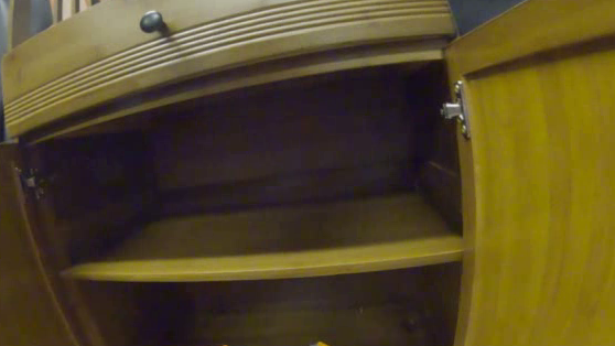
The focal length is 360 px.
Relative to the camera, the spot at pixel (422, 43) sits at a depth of 28.6 cm.
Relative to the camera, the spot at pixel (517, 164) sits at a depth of 20.5 cm.
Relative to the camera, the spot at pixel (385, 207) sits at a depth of 54.0 cm.
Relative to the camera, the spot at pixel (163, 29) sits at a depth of 29.7 cm.
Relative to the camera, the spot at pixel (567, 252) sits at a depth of 14.9 cm.
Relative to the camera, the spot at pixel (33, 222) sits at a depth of 35.8 cm.
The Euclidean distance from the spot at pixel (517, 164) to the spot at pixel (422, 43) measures 15.1 cm.
